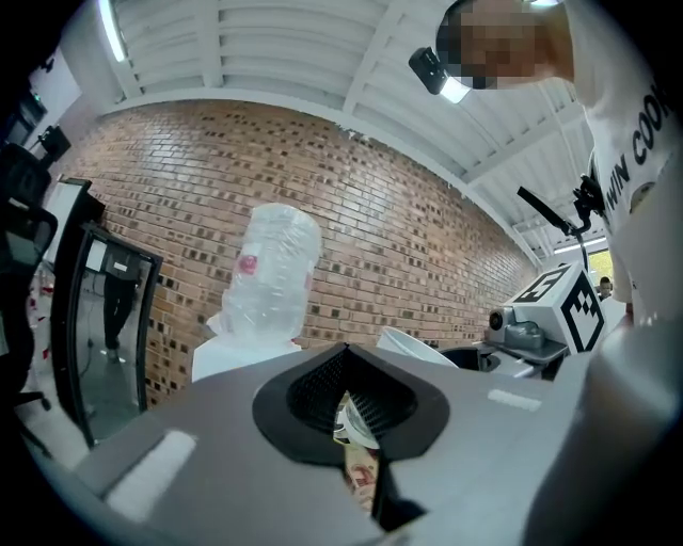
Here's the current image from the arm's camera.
Need depth of the point at 336,302 from the camera. Roughly is fine. Spell it out. eighty-two centimetres
Can you tell me whether the point at 256,254 or the point at 302,265 is closer to the camera? the point at 256,254
Is the point at 217,192 nearer to the point the photo was taken from than the point at 424,229? Yes or no? yes
how far between the point at 424,229 and the point at 256,254
Roughly is fine. Spell it out. one hundred thirteen centimetres
